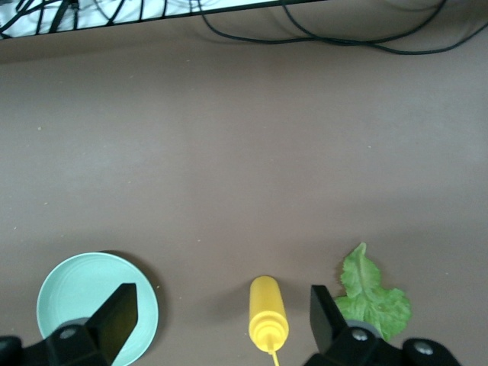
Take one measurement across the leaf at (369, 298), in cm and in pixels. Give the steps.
Real size ≈ 14.1 cm
Edge pixels: (343, 265), (396, 333)
Size in the image = sqrt((396 - 343)^2 + (333 - 265)^2) = 86 px
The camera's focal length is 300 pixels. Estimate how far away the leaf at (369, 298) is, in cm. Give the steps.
Distance = focal length * real size / size in the image = 300 * 14.1 / 86 = 49.2 cm
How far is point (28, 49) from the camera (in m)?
0.485
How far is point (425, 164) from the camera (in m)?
0.474
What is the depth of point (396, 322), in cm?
47.4
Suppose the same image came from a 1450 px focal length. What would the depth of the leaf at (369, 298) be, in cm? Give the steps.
Distance = focal length * real size / size in the image = 1450 * 14.1 / 86 = 237.7 cm
